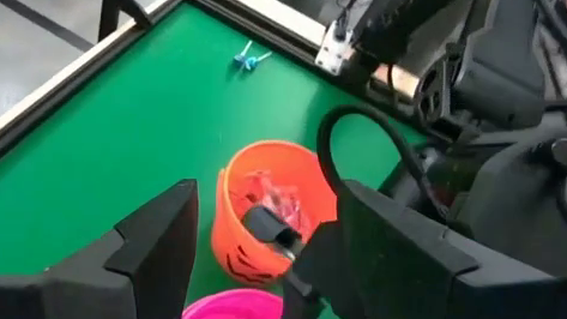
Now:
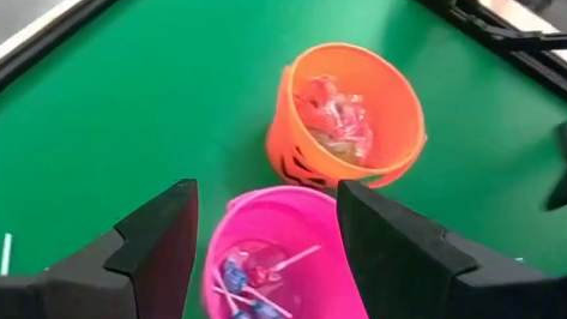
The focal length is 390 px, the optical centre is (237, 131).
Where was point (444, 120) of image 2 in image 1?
hidden
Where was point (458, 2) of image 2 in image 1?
[371, 86]
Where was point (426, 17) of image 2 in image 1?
[345, 100]
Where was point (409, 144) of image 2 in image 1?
hidden
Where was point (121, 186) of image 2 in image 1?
hidden
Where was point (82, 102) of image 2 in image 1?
[19, 221]
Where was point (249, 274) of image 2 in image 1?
out of view
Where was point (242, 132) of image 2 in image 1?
hidden
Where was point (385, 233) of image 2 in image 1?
on the gripper
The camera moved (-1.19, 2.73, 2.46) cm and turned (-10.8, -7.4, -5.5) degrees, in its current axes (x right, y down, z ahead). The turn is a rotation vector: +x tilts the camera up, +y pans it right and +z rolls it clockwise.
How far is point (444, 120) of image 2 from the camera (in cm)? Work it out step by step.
In image 1: hidden, so can't triangulate
Estimated depth ≈ 56.9 cm
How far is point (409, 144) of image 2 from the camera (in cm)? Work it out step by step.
In image 1: hidden, so can't triangulate
Estimated depth ≈ 39.9 cm
